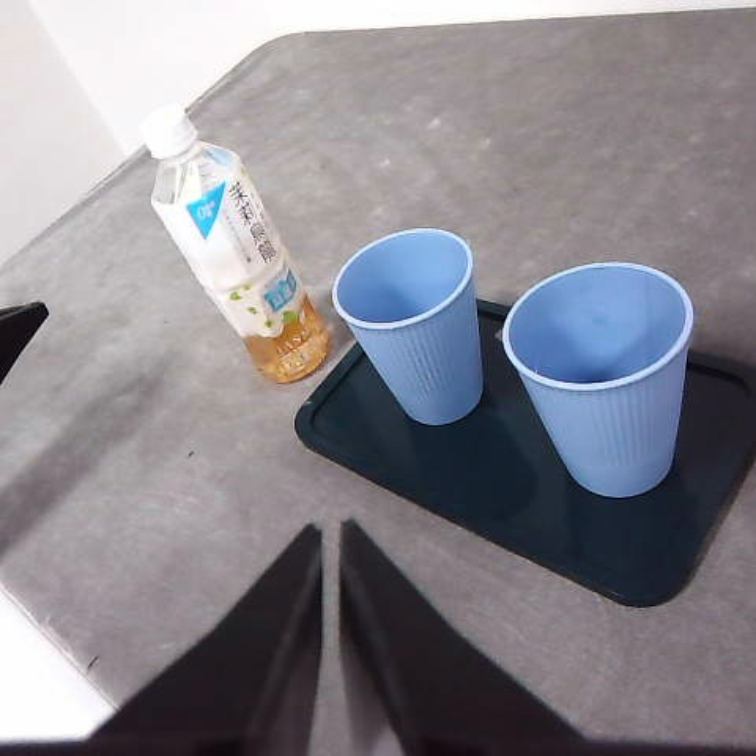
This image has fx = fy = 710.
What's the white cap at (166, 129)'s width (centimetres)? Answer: 2.8 cm
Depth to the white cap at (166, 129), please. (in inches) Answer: 16.4 in
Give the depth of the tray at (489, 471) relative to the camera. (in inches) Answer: 16.6 in
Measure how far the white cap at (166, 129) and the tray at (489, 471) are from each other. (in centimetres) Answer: 27.6 cm
